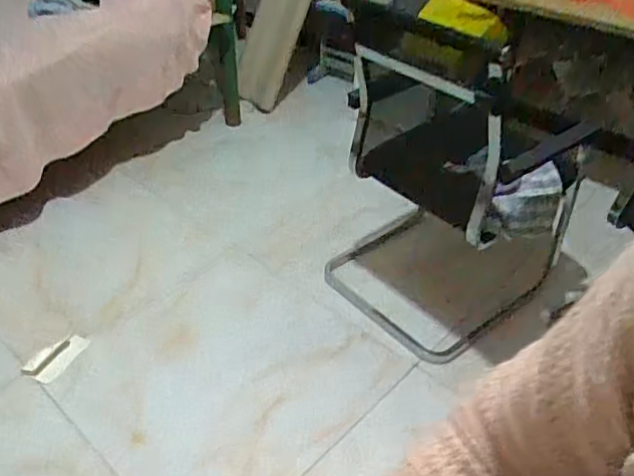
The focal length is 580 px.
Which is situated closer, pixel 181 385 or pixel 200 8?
pixel 181 385

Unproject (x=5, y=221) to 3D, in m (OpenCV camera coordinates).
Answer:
(-1.162, -0.062, 2.105)

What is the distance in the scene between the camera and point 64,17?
2288 millimetres

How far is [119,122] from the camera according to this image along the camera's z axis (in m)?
2.233

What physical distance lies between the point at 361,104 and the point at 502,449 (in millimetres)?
1350

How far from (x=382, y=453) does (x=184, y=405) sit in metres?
0.606

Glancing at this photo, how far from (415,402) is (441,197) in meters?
0.560

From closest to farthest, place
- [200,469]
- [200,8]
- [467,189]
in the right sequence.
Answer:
1. [200,469]
2. [467,189]
3. [200,8]

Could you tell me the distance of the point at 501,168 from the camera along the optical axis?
1433 mm

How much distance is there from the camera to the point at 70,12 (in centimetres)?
225.4

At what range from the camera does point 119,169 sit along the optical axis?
2071 millimetres

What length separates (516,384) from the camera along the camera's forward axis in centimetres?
37.7

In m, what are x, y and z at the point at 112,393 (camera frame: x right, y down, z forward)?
(-0.594, 0.451, 1.635)

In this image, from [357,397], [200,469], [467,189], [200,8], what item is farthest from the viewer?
[200,8]

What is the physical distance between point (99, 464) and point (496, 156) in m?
1.205

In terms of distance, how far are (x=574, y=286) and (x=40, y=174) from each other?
1.880 m

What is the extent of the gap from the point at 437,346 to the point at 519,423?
138.5 cm

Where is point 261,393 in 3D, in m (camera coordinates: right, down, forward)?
(-0.166, 0.462, 1.692)

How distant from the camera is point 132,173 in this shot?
2.152 metres

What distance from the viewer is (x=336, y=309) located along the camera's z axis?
1.857 meters

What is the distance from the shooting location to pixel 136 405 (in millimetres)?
1663

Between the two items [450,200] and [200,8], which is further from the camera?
[200,8]
